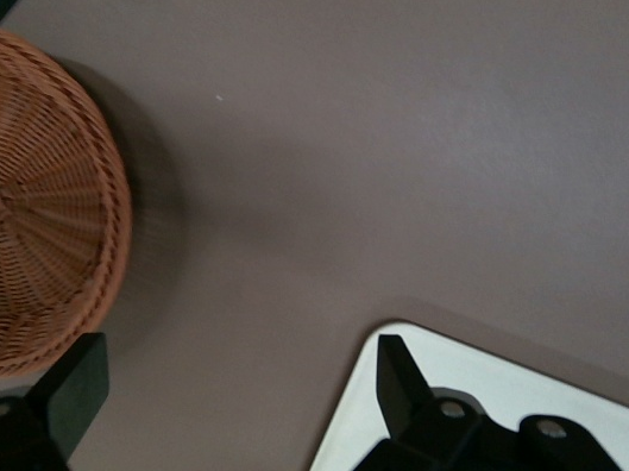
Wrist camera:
Question: Say how far the tool tip is from the basket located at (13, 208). (Unit: cm) Leave out the unit.
Answer: 33.0

